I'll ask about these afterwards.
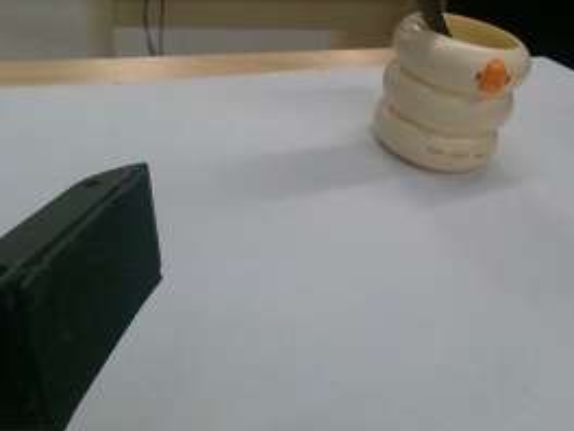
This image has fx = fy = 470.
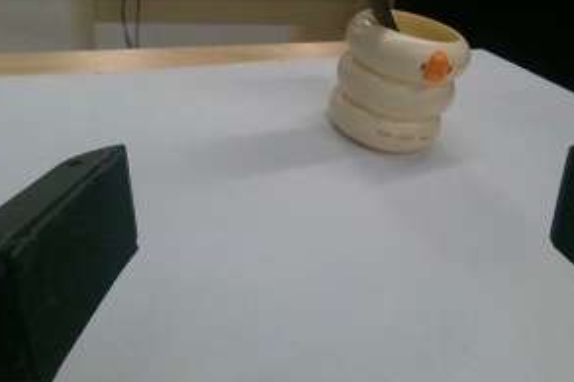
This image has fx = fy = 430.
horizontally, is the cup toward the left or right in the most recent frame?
right
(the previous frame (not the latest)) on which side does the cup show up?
right
